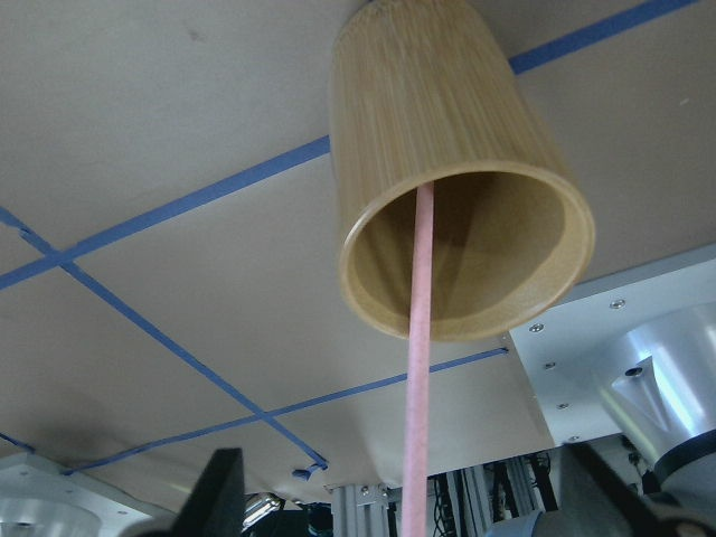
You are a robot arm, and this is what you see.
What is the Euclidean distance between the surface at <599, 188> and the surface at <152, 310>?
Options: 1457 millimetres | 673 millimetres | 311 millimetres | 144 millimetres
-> 311 millimetres
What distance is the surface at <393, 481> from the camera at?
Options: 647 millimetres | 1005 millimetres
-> 647 millimetres
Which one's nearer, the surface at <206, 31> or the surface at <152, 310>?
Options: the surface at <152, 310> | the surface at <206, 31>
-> the surface at <206, 31>
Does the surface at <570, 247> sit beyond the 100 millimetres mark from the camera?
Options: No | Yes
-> Yes
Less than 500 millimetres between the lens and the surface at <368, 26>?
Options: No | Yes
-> Yes
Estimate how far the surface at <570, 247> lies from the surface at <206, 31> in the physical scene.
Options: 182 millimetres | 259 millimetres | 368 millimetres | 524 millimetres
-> 182 millimetres
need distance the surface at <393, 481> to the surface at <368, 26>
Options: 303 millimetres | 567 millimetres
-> 567 millimetres
